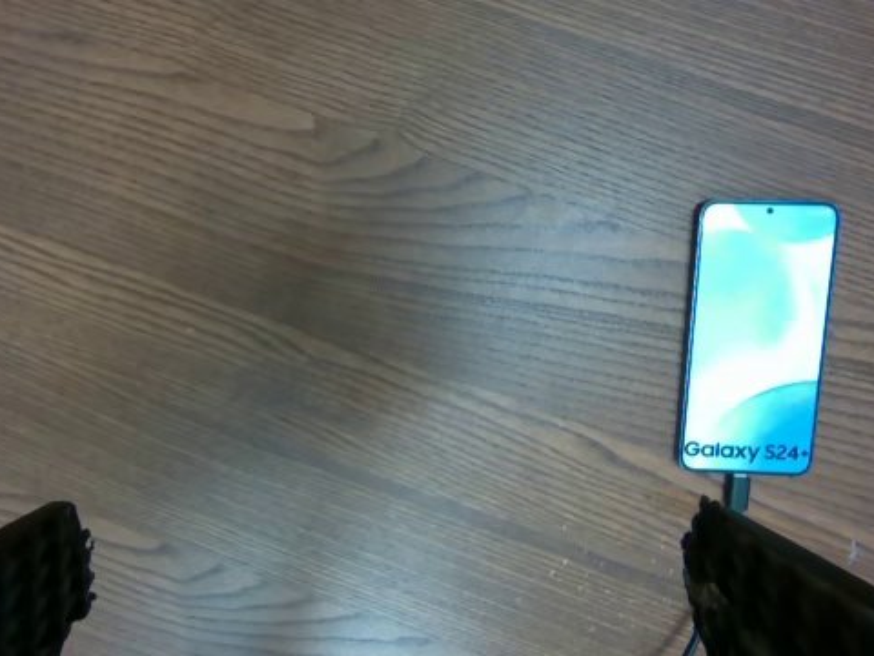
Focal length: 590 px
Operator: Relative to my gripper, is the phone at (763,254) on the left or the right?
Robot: right
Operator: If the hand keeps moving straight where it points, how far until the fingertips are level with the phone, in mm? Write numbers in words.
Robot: two hundred forty-five millimetres
